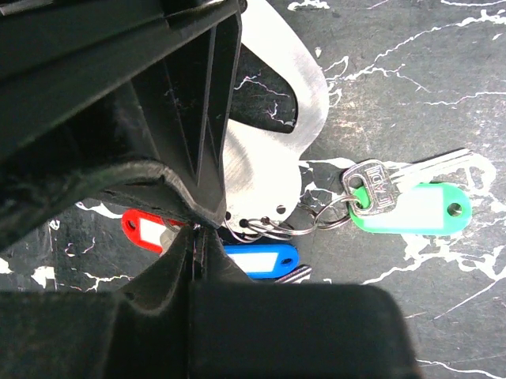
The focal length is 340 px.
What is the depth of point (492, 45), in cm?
13.0
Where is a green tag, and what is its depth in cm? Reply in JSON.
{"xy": [432, 211], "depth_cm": 15.0}
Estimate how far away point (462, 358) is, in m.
0.167
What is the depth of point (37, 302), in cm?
3.3
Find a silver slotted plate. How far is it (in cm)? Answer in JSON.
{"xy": [262, 151], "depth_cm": 15.2}
